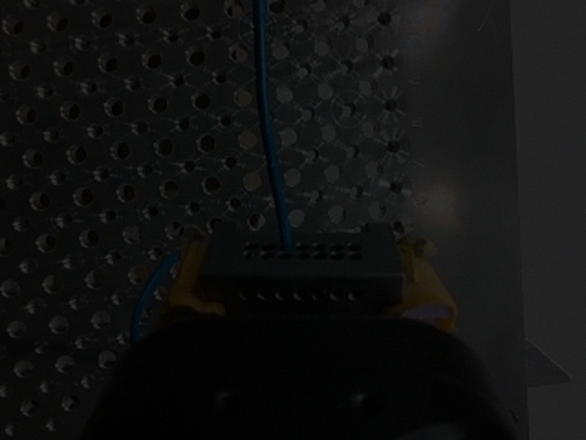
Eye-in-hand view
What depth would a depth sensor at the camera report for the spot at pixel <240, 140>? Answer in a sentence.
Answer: The camera is 0.277 metres from the spot at pixel <240, 140>.
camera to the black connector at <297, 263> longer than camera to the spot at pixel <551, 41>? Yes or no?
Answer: No.
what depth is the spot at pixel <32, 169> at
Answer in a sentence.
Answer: Its depth is about 0.273 metres.
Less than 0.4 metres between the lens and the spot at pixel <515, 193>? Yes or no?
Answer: Yes.
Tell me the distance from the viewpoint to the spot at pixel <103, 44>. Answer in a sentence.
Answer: Its depth is about 0.270 metres.
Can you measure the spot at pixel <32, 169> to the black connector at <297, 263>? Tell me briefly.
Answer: About 0.204 metres.
